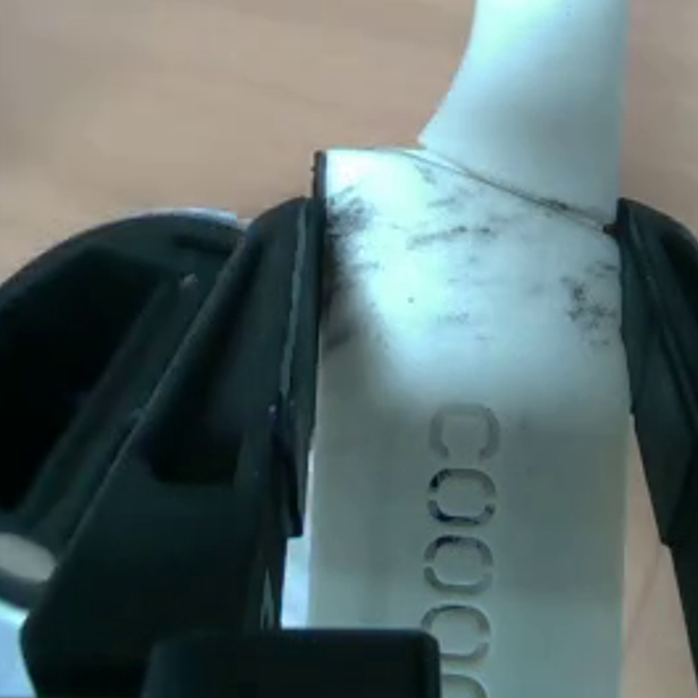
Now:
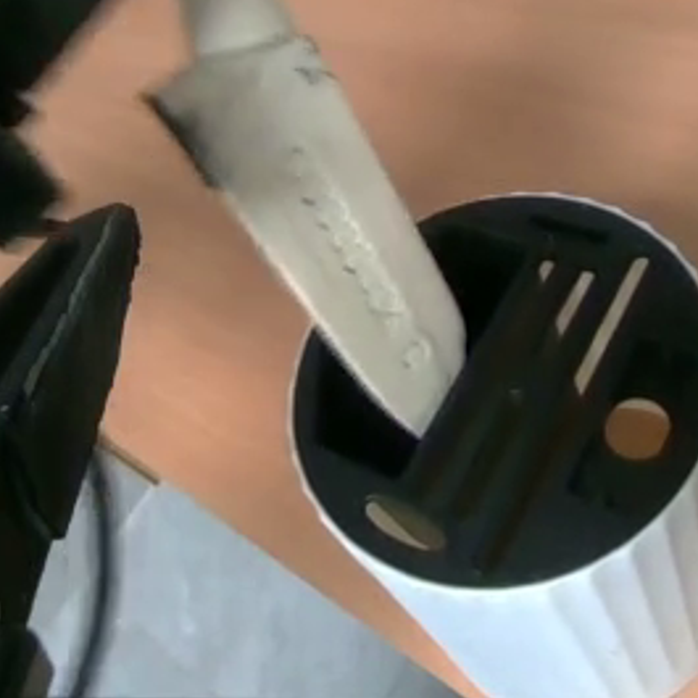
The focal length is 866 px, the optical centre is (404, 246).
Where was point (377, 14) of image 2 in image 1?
[111, 16]
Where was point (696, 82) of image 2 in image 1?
[413, 90]
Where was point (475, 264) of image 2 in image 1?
[118, 286]
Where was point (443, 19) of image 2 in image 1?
[178, 23]
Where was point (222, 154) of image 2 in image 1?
moved
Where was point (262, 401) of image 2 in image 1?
out of view
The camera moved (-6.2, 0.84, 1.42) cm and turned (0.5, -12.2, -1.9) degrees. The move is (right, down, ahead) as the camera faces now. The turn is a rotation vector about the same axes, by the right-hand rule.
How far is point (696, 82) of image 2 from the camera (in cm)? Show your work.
Match in image 1: (413, 90)
Lens distortion: small
Without the rotation = (413, 90) rotated by (-0.5, 12.2, 1.9) degrees = (606, 97)
Shift in x = 606 - 696 = -90 px
Pixels from centre = 606 - 404 = 202 px
Depth = (focal length * move right - pixels from centre * move ahead) / shift = (866 * (-6.2) - 202 * 1.42) / (-90) = (-5369.2 - 286.84) / (-90) = -5656.04 / (-90) = 62.8 cm
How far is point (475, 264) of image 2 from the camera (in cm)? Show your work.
Match in image 1: (118, 286)
Lens distortion: small
Without the rotation = (118, 286) rotated by (-0.5, 12.2, 1.9) degrees = (310, 286)
Shift in x = 310 - 475 = -165 px
Pixels from centre = 310 - 404 = -94 px
Depth = (focal length * move right - pixels from centre * move ahead) / shift = (866 * (-6.2) - (-94) * 1.42) / (-165) = (-5369.2 - (-133.48)) / (-165) = -5235.72 / (-165) = 31.7 cm
